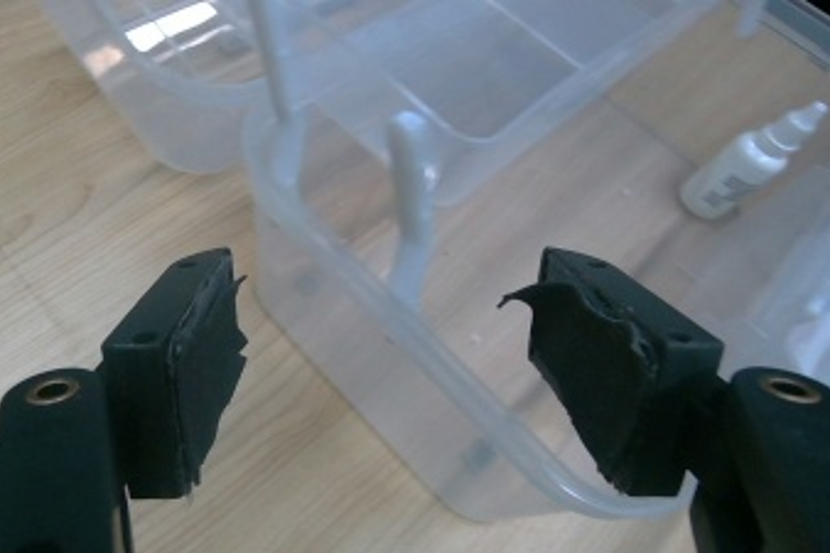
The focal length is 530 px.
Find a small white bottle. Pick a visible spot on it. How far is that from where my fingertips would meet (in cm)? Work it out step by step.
Where the fingertips would meet: at (393, 330), depth ≈ 11.4 cm
Small white bottle: at (745, 158), depth ≈ 30.7 cm
Forward = object depth − fingertip depth = 30.7 − 11.4 = 19.3 cm
Right of the fingertips ≈ 22.2 cm
Down from the fingertips ≈ -8.7 cm
Total distance = √(forward² + right² + down²) = √(19.3² + 22.2² + (-8.7)²) = 30.7 cm
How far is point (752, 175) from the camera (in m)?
0.310
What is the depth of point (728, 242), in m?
0.345
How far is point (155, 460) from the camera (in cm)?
7.9
